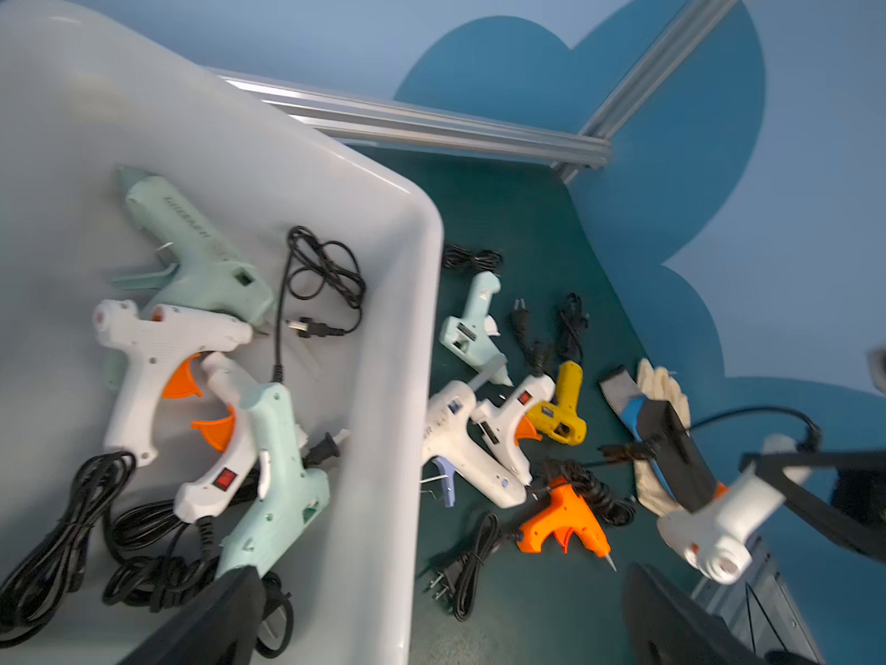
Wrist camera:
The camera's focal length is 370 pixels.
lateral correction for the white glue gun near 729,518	right
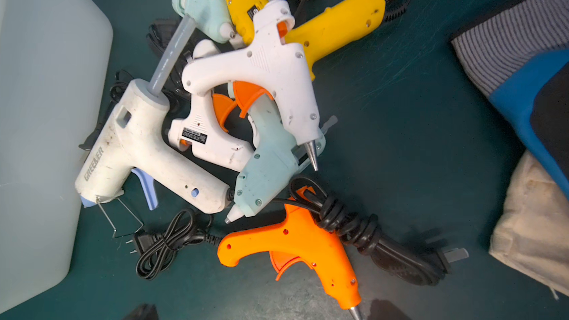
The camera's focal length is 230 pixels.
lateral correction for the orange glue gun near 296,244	right
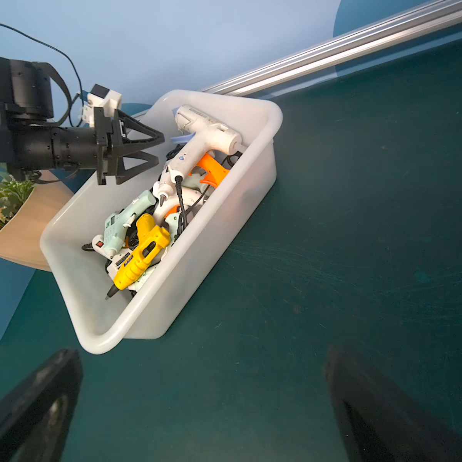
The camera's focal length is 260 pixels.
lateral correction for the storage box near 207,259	right
